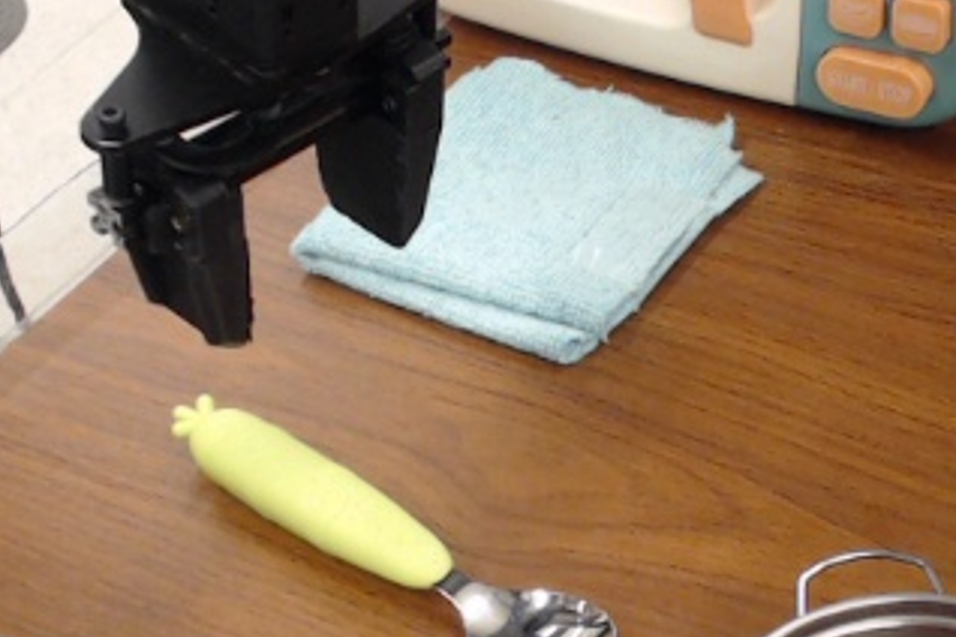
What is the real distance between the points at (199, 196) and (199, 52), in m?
0.03
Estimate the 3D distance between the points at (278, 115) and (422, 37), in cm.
4.3
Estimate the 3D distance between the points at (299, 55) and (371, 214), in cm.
7.2
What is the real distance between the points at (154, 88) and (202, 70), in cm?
1.2
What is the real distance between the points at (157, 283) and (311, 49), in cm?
7.0
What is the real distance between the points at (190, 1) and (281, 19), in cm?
2.3
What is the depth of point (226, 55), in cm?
38.8
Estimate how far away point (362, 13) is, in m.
0.41
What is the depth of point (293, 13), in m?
0.38
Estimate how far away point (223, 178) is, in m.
0.39
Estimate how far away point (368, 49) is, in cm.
42.9
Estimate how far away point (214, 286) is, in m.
0.40
